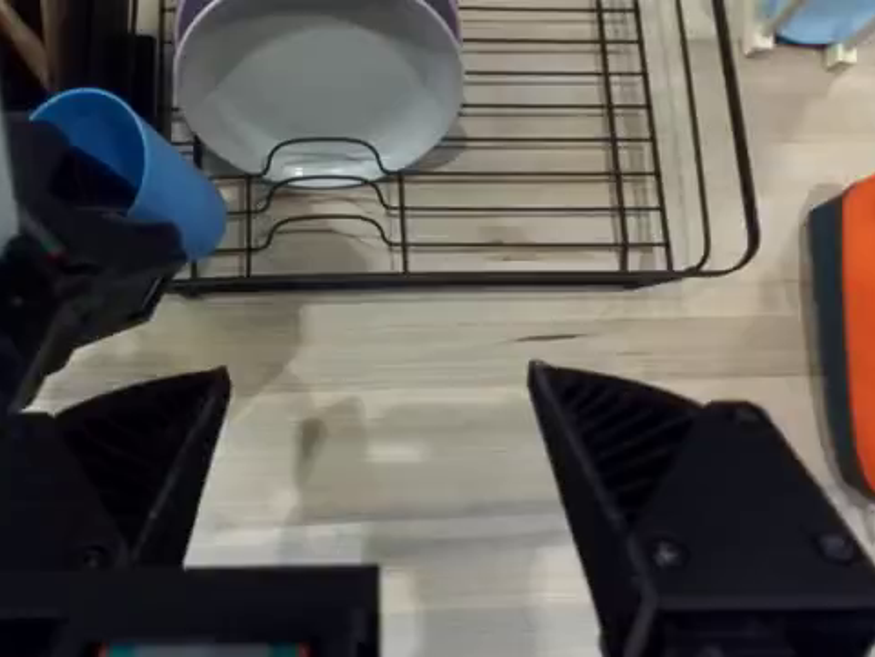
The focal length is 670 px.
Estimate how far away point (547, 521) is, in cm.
44.9
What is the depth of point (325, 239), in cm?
48.0
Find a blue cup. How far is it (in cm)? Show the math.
Position in the image: (92, 115)
Edges: (57, 97), (217, 243)
Size in the image = sqrt((217 - 57)**2 + (243 - 97)**2) = 217 px
True size ~ 10.8 cm
Depth = focal length * true size / size in the image = 670 * 10.8 / 217 = 33.3 cm
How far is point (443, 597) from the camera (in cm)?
43.7
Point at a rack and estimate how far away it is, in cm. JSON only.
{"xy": [582, 188], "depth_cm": 49.6}
